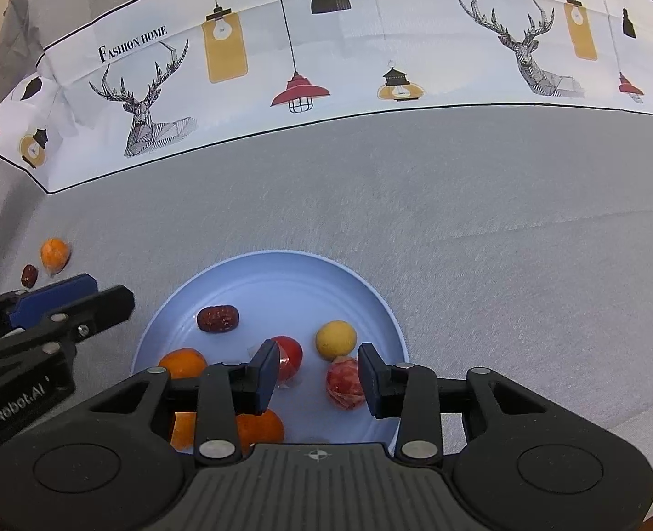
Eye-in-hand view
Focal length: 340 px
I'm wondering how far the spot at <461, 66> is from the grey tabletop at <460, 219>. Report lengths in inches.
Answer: 11.5 in
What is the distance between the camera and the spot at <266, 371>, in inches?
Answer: 4.1 in
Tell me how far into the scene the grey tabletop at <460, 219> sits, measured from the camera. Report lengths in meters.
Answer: 0.286 m
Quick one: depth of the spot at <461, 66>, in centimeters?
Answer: 41.5 cm
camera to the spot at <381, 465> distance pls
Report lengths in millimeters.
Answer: 54 mm
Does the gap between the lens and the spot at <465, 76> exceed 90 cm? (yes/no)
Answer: No
